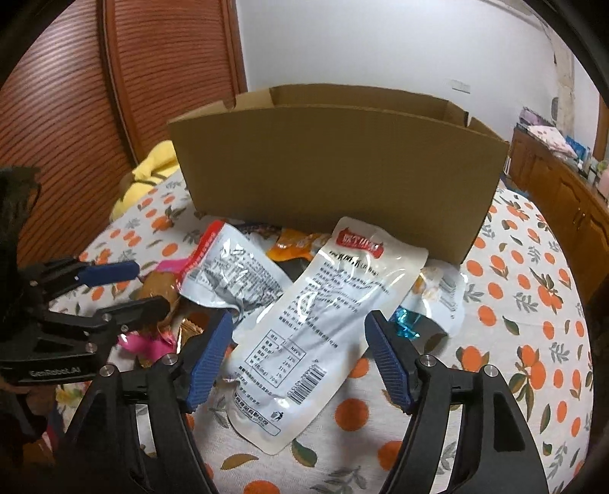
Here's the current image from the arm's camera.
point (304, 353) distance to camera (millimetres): 126
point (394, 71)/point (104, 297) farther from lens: point (394, 71)
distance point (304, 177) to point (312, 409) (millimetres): 167
